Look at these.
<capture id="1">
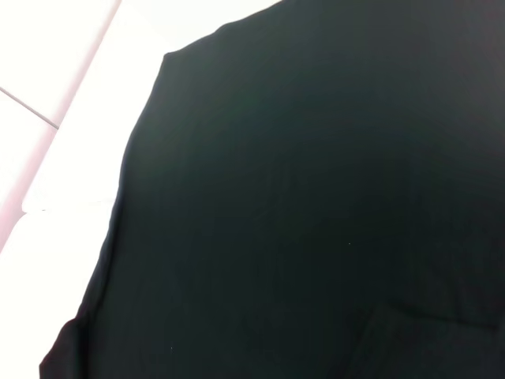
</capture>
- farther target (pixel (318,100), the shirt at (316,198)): pixel (318,100)
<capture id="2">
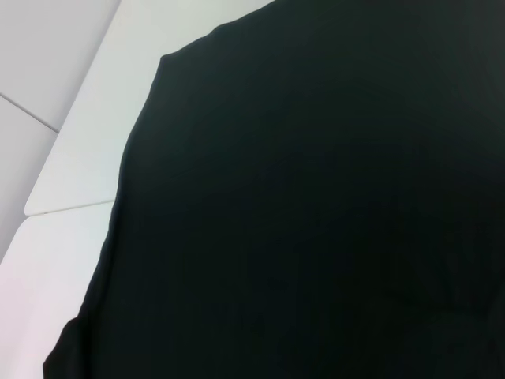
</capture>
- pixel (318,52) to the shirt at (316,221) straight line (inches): 8.4
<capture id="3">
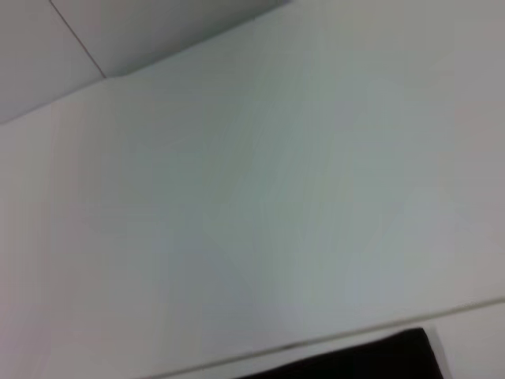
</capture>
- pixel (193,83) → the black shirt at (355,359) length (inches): 19.4
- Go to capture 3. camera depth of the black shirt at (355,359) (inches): 12.5
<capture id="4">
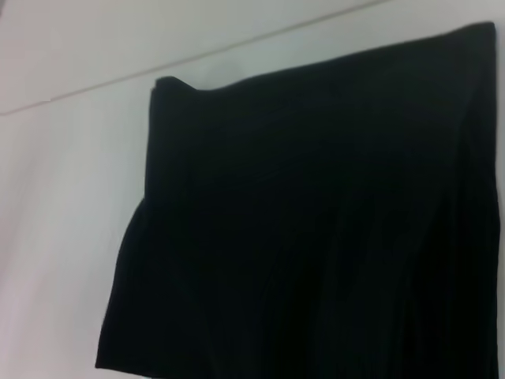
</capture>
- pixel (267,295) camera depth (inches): 12.1
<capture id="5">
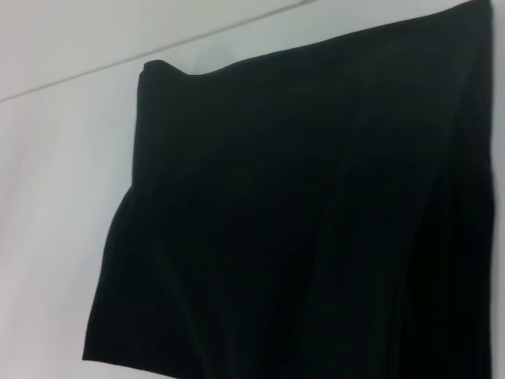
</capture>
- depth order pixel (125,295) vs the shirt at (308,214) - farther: pixel (125,295)
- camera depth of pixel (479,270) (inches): 9.3
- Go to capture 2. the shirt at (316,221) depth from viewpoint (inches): 16.3
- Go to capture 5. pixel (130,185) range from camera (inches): 16.1
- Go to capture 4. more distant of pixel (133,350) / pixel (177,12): pixel (177,12)
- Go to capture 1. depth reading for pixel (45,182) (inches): 32.3
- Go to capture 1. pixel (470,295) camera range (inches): 12.3
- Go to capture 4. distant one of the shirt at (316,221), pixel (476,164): shirt at (316,221)
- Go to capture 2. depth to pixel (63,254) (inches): 26.5
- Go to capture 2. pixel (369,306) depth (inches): 13.7
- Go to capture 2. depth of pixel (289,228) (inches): 16.9
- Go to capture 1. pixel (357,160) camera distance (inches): 16.7
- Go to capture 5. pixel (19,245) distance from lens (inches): 19.1
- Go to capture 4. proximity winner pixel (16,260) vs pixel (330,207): pixel (330,207)
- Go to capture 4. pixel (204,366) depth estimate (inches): 12.7
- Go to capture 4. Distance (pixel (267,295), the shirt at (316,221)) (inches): 2.2
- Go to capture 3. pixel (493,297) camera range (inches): 12.2
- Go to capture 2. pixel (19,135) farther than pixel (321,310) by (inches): 19.9
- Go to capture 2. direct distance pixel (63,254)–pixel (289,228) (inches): 15.4
